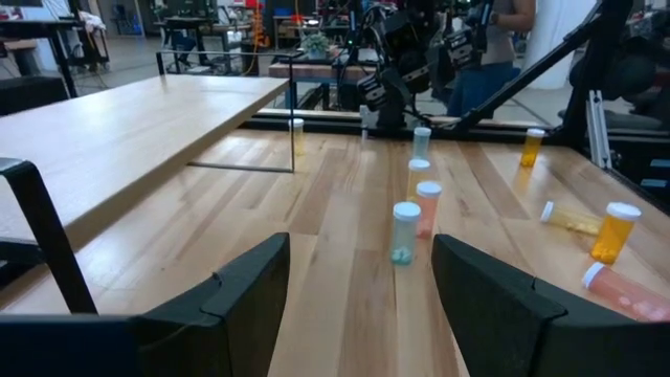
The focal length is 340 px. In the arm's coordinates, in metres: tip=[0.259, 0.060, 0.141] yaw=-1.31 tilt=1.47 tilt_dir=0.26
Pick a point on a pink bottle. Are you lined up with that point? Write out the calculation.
Pink bottle: at (626, 294)
Going straight down, the gripper lands: below the image
Error right in the image: about 0.264 m
Error up in the image: about 0.151 m
Image right, in the arm's axes = (cos(yaw), sin(yaw)) = (cos(-1.31), sin(-1.31)) = (0.258, -0.966)
Image up, in the arm's axes = (-sin(yaw), cos(yaw)) = (0.966, 0.258)
Move = error right * image right + error up * image up = 0.264 * (0.258, -0.966) + 0.151 * (0.966, 0.258) = (0.214, -0.216) m
New position = tip + move = (0.259, 0.060) + (0.214, -0.216) = (0.473, -0.156) m
Distance to move = sqrt(0.214^2 + (-0.216)^2) = 0.304 m
Lined up (within 0.02 m)? 0.304 >= 0.02, so no
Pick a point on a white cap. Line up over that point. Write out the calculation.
White cap: at (405, 209)
Going straight down, the gripper lands: below the image
Error right in the image: about 0.058 m
Error up in the image: about 0.201 m
Image right, in the arm's axes = (cos(yaw), sin(yaw)) = (cos(-1.31), sin(-1.31)) = (0.258, -0.966)
Image up, in the arm's axes = (-sin(yaw), cos(yaw)) = (0.966, 0.258)
Move = error right * image right + error up * image up = 0.058 * (0.258, -0.966) + 0.201 * (0.966, 0.258) = (0.209, -0.004) m
New position = tip + move = (0.259, 0.060) + (0.209, -0.004) = (0.468, 0.056) m
Distance to move = sqrt(0.209^2 + (-0.004)^2) = 0.209 m
Lined up before the move (within 0.02 m)? 0.209 >= 0.02, so no
